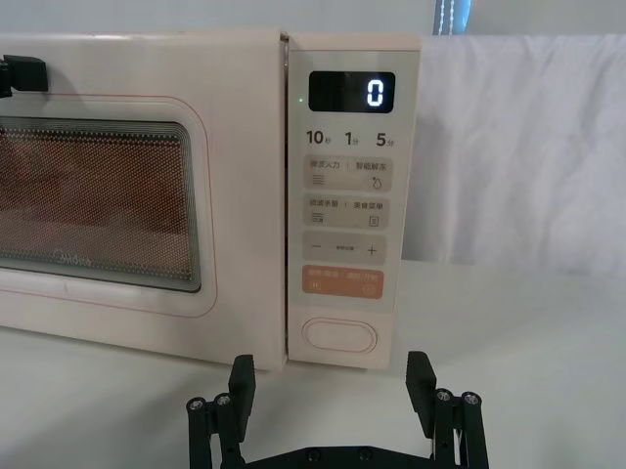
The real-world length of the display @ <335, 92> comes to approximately 2.0 inches.
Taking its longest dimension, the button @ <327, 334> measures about 2.2 inches.
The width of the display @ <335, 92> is 0.9 inches.
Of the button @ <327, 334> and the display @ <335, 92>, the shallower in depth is the display.
